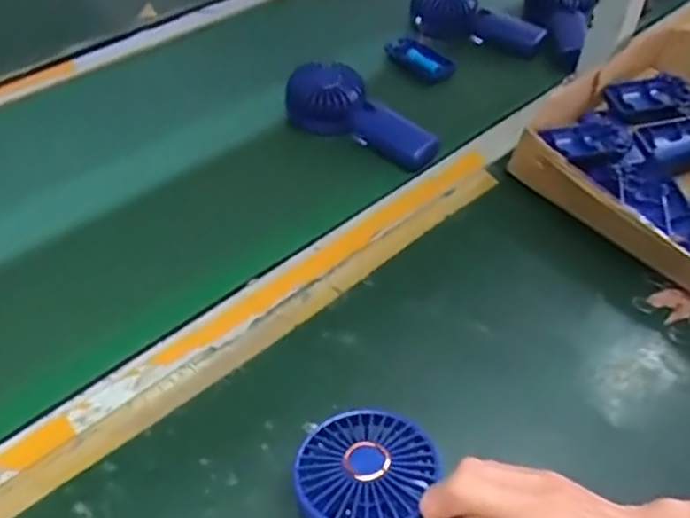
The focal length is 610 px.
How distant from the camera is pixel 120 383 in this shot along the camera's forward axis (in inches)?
17.87

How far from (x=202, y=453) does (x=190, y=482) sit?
0.020 m

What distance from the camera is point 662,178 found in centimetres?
59.1

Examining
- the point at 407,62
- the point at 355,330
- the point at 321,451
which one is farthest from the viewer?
the point at 407,62

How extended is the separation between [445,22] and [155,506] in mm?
749

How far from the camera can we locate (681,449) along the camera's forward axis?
47.1cm

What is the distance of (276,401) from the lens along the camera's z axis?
44.9 centimetres

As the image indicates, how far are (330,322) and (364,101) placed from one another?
286 mm

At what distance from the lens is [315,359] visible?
1.547 feet

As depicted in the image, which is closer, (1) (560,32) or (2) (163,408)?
(2) (163,408)

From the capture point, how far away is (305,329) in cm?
48.7

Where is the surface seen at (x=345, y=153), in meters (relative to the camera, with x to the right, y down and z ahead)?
(0.001, -0.117, 0.686)

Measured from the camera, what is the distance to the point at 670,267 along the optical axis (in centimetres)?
51.0

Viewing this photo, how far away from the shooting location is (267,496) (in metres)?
0.404

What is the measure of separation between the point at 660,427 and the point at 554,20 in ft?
2.034

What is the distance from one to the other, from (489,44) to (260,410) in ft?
2.087

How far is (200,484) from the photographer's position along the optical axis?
1.329 feet

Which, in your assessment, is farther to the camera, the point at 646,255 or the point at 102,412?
the point at 646,255

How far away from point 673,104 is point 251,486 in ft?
2.007

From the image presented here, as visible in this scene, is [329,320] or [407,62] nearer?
[329,320]

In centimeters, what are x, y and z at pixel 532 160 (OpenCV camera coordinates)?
(17.8, -9.4, 58.4)

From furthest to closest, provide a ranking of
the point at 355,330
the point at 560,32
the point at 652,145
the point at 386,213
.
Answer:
the point at 560,32
the point at 652,145
the point at 386,213
the point at 355,330

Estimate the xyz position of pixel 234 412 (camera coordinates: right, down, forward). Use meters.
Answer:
(-0.079, 0.110, 0.441)
